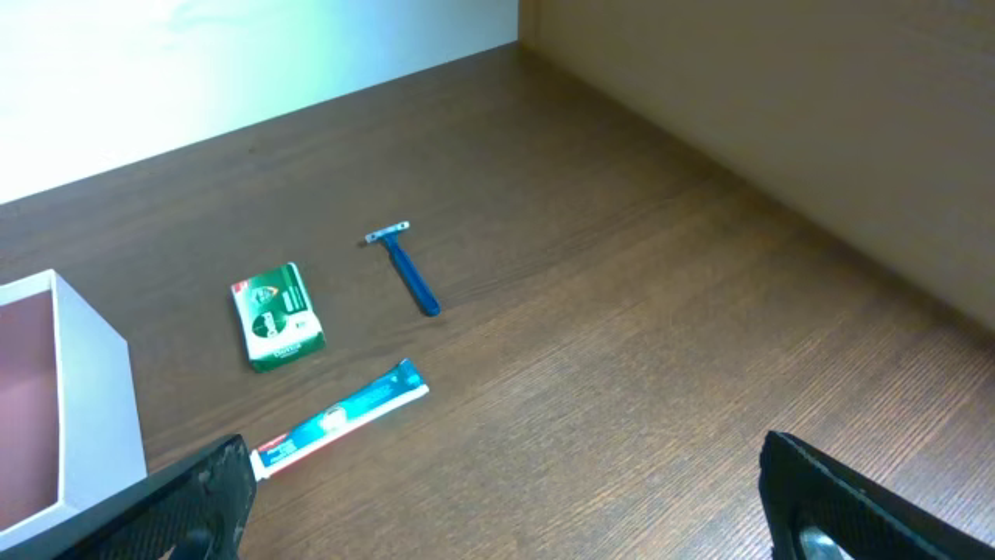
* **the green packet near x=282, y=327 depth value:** 0.402 metres
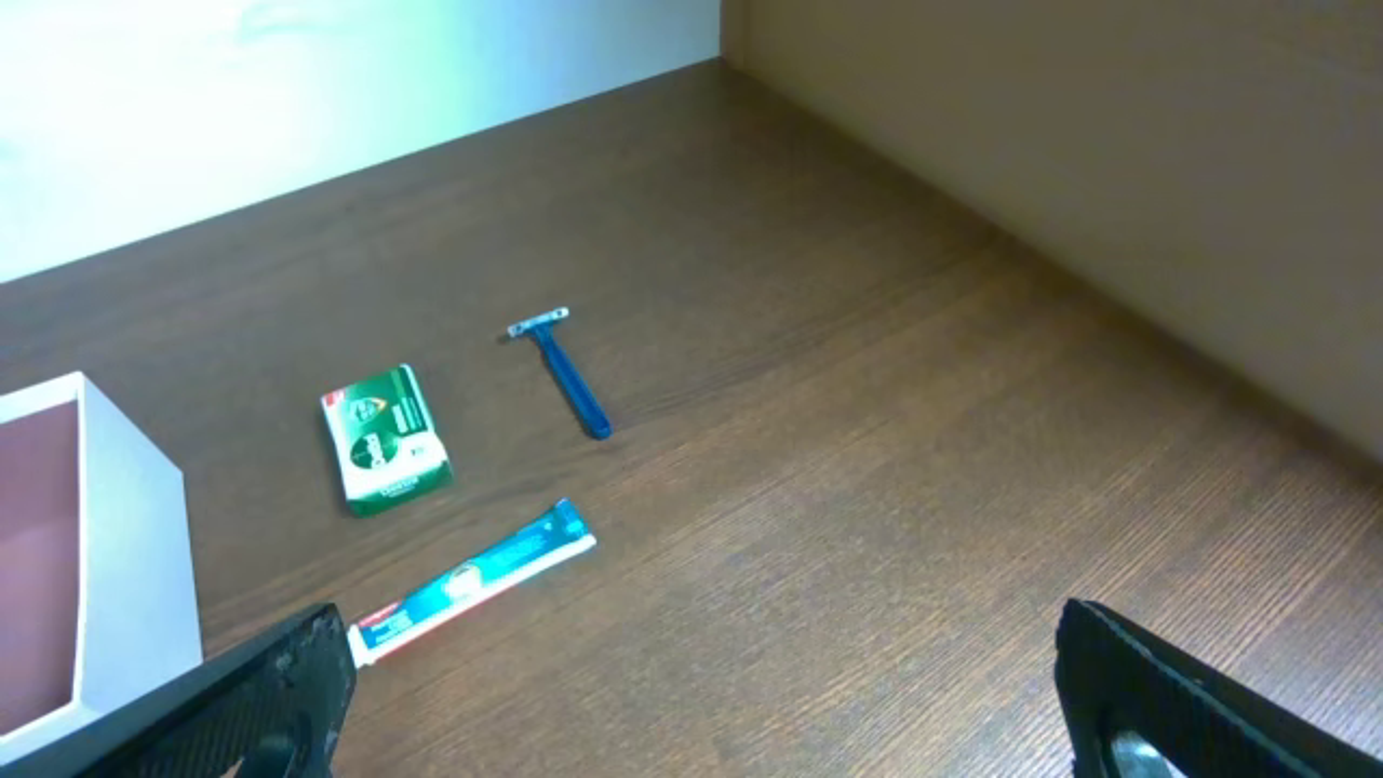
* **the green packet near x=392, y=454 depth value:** 0.402 metres
